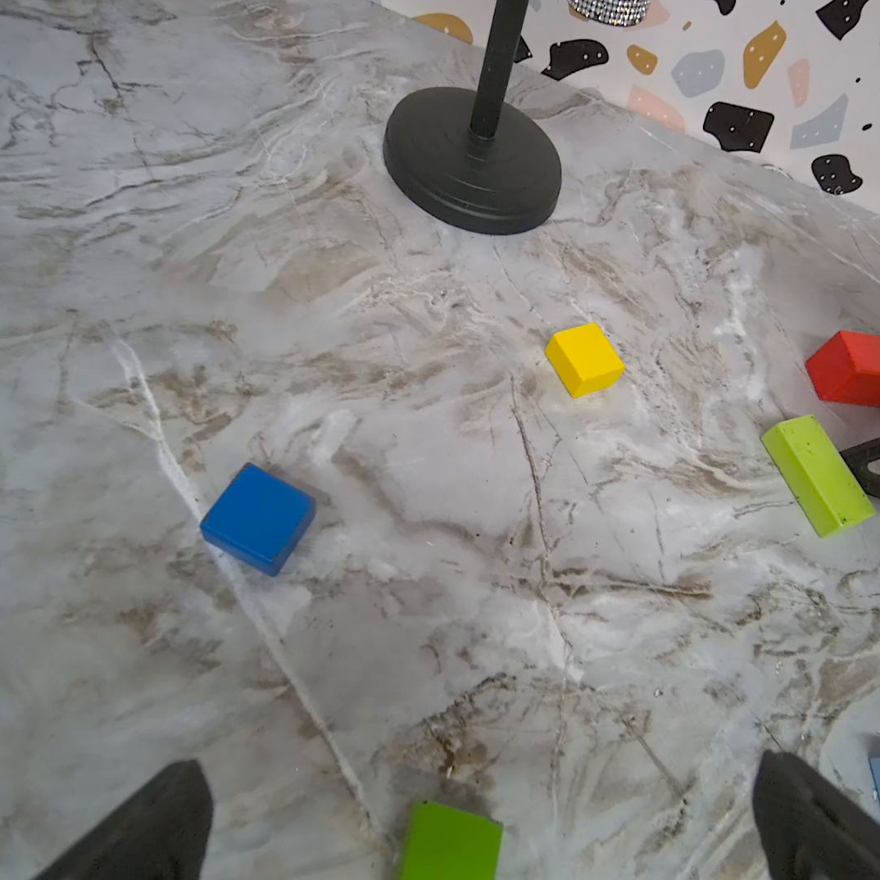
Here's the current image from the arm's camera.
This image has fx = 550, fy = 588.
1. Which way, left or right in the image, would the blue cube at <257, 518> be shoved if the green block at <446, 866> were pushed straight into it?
left
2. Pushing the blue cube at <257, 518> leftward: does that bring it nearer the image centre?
no
